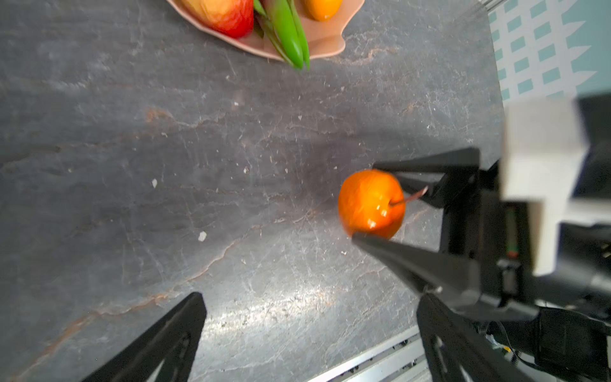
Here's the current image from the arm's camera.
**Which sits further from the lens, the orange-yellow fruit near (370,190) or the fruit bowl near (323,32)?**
fruit bowl

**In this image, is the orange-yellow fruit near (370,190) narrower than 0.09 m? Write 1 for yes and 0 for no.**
1

